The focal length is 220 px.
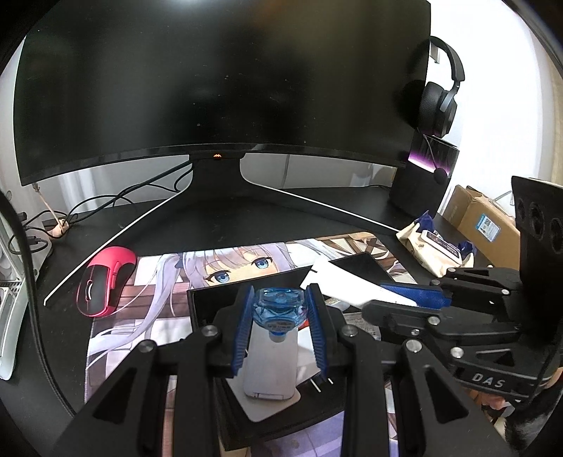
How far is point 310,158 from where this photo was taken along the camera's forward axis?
1.542ft

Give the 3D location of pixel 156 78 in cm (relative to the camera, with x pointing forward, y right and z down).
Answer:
(14.7, -12.3, -15.5)

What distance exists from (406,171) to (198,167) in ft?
1.423

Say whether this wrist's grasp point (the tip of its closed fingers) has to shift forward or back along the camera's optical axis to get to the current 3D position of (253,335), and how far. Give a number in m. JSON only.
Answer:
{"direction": "forward", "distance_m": 0.034}

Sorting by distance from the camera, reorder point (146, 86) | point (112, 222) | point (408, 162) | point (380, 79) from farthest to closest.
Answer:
point (408, 162)
point (112, 222)
point (380, 79)
point (146, 86)

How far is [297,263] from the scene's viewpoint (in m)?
0.289

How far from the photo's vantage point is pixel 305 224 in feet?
1.208

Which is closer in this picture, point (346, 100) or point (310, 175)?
point (346, 100)

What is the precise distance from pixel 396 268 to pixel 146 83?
1.327ft

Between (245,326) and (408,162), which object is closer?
(245,326)

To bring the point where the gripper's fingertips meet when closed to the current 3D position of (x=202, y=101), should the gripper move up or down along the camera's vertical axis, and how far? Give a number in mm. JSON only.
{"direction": "up", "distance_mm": 169}

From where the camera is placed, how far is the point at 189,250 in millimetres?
287

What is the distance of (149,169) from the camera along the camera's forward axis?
0.373m

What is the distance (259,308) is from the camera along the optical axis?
108 millimetres

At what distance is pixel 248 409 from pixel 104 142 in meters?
0.287

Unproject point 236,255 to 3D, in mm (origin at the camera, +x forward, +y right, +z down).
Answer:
(290, -59, 29)

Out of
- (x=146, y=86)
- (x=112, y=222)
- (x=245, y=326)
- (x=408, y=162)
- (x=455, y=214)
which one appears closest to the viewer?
(x=245, y=326)

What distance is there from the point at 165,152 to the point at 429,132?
1.224 ft

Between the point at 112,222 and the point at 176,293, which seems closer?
the point at 176,293

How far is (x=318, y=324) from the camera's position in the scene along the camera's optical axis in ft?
0.280

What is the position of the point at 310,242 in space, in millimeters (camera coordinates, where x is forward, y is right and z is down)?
(329, 46, 13)

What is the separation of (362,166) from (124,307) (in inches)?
24.15

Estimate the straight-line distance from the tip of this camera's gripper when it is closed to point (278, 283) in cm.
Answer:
4.9

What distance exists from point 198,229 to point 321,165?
0.323 metres

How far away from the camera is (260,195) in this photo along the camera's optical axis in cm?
41.5

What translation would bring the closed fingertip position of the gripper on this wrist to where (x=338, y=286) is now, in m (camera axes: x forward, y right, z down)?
(0.014, 0.042, 0.002)

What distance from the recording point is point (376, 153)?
0.937 ft
